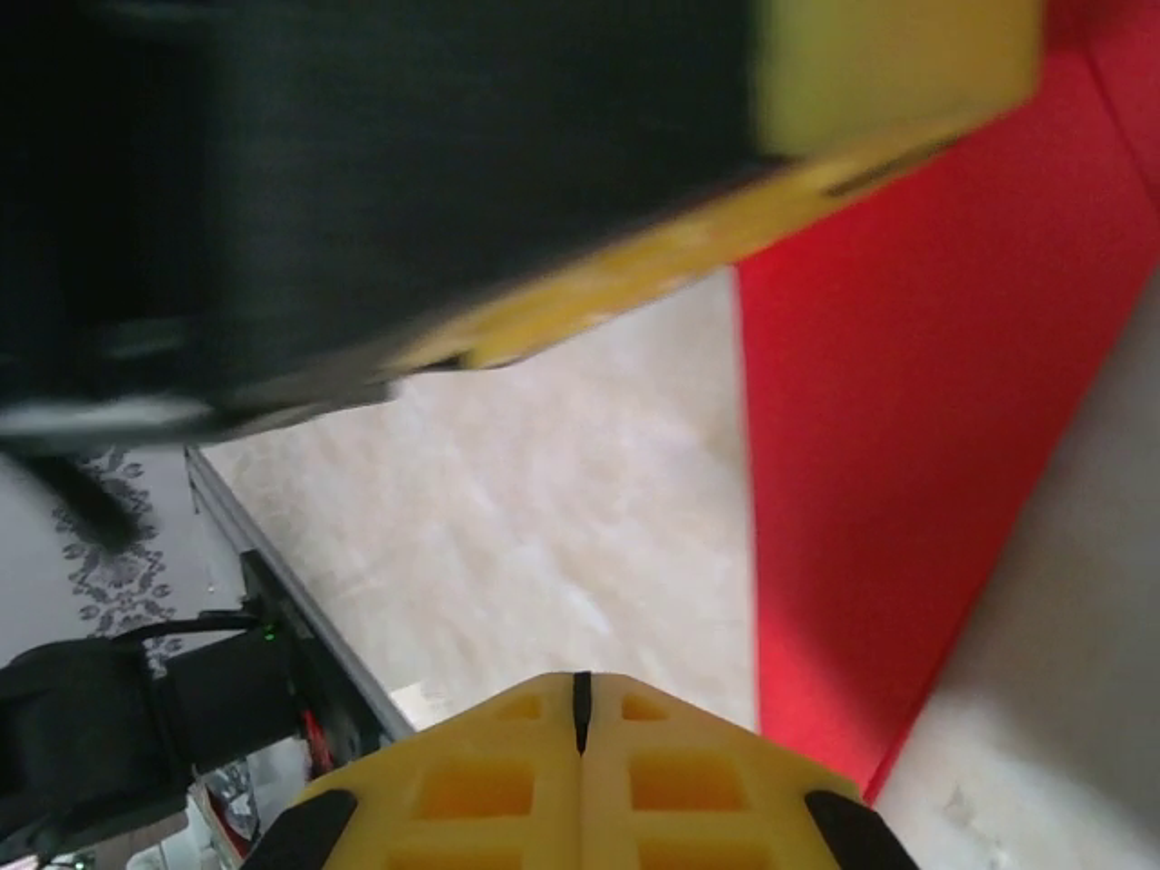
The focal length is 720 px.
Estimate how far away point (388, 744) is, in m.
0.314
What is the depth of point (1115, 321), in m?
0.071
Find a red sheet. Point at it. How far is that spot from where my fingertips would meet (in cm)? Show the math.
Where the fingertips would meet: at (585, 712), depth ≈ 9.3 cm
Red sheet: at (928, 334), depth ≈ 8.6 cm
Ahead = object depth − fingertip depth = 8.6 − 9.3 = -0.7 cm
Right of the fingertips ≈ 4.2 cm
Down from the fingertips ≈ -4.8 cm
Total distance = √(ahead² + right² + down²) = √((-0.7)² + 4.2² + (-4.8)²) = 6.4 cm
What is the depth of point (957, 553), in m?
0.089
